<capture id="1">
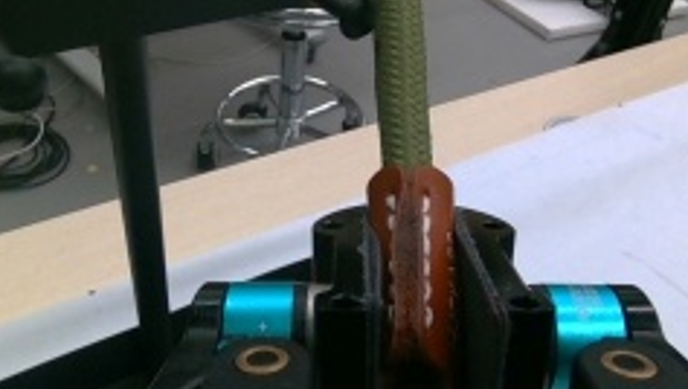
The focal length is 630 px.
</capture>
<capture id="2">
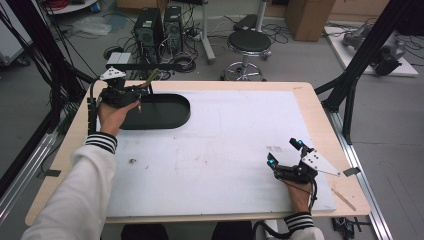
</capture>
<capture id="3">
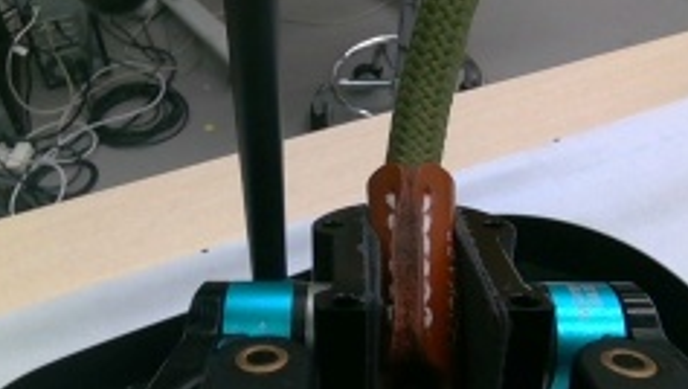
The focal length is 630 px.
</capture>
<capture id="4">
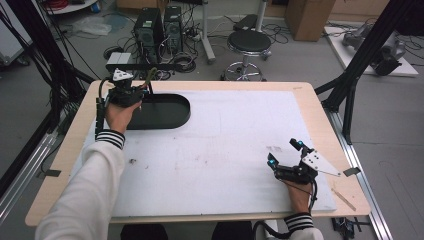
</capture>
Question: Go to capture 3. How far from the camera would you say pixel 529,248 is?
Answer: Approximately 0.27 metres.

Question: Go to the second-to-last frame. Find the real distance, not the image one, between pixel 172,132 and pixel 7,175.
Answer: Just about 0.36 metres.

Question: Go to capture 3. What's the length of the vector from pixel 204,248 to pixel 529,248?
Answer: Just about 0.15 metres.

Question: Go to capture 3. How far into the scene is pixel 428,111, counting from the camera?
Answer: 0.10 metres or so.

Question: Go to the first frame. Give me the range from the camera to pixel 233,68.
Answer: I'd estimate 1.79 metres.

